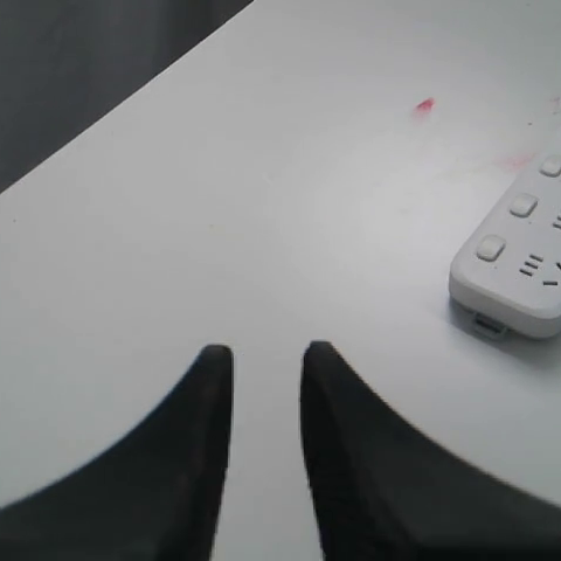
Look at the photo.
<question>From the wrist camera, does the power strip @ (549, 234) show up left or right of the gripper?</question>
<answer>Right.</answer>
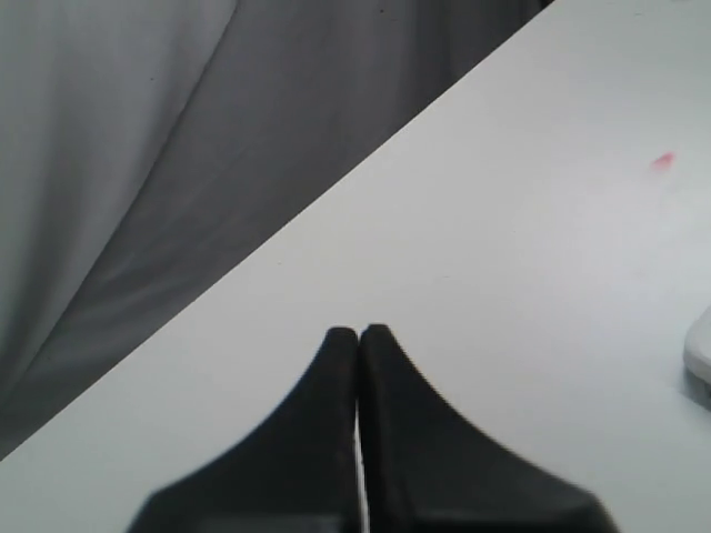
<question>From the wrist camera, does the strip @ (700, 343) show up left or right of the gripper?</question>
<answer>Right.</answer>
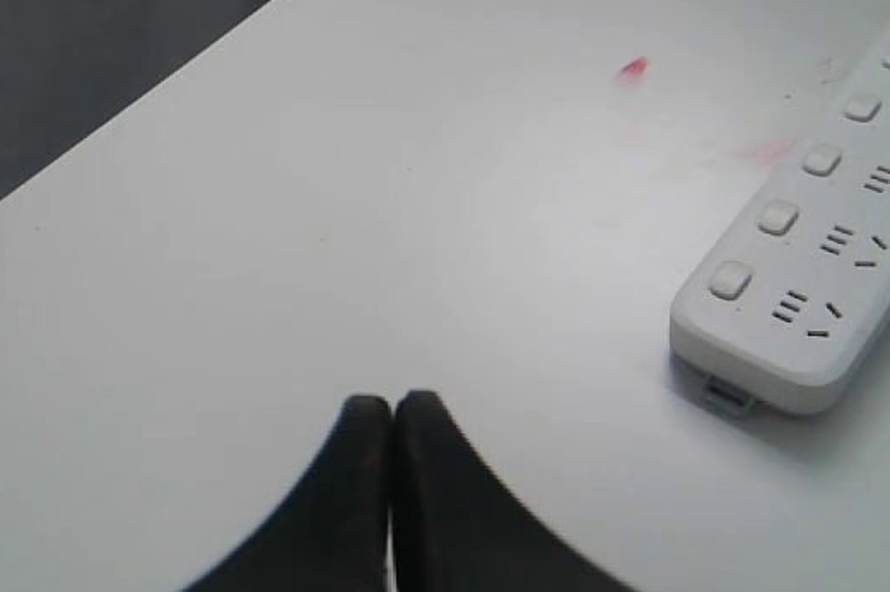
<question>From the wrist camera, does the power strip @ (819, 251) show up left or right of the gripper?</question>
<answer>Right.</answer>
